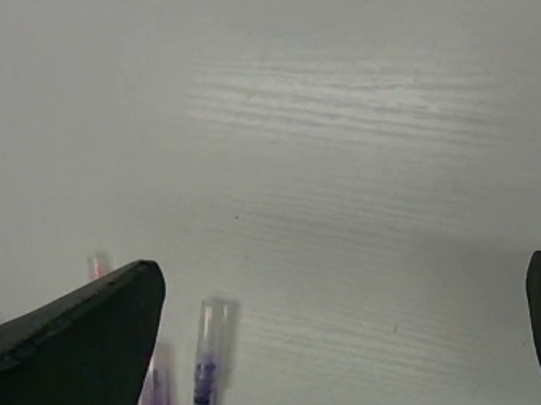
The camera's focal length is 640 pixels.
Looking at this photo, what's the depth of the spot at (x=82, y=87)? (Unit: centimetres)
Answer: 33.8 cm
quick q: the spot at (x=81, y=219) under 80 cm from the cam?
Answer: yes
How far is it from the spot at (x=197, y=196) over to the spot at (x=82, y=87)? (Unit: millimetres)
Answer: 86 mm
